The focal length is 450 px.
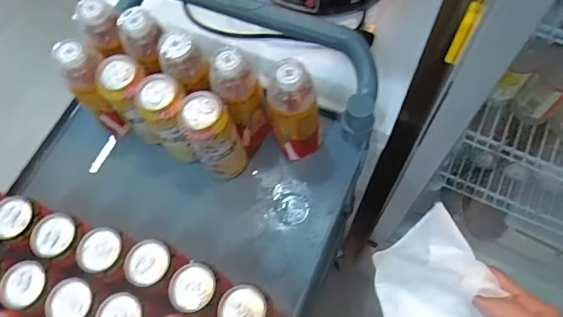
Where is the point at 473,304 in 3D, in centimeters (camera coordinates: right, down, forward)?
(14.5, 11.1, 34.1)

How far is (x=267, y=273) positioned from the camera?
2.083 ft

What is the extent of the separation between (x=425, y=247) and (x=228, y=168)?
0.38 m

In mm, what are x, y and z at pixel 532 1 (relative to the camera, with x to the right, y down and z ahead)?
(226, -142, 404)

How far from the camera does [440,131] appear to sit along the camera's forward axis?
0.61m

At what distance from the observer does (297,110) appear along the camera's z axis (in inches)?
23.08

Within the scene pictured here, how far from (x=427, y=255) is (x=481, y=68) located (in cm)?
25.6

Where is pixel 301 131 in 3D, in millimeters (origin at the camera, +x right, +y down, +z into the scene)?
(28, -37, 620)

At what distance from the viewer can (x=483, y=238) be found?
112.1 centimetres

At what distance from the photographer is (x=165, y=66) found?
0.60m

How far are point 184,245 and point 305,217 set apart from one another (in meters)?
0.18

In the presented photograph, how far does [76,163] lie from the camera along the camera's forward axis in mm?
700

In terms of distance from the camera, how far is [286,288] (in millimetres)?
623

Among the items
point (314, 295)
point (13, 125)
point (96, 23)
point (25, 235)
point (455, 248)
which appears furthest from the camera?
point (13, 125)

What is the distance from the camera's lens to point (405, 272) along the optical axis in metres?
0.37

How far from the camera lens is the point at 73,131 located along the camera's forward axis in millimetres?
721

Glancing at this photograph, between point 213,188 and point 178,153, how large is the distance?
0.08m

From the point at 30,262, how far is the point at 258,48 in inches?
18.68

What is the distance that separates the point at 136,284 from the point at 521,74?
608mm

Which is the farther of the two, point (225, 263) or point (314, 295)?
point (314, 295)

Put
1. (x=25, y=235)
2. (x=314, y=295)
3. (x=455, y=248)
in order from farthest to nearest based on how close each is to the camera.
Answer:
(x=314, y=295), (x=25, y=235), (x=455, y=248)

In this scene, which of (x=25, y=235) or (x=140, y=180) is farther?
(x=140, y=180)

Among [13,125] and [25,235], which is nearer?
[25,235]
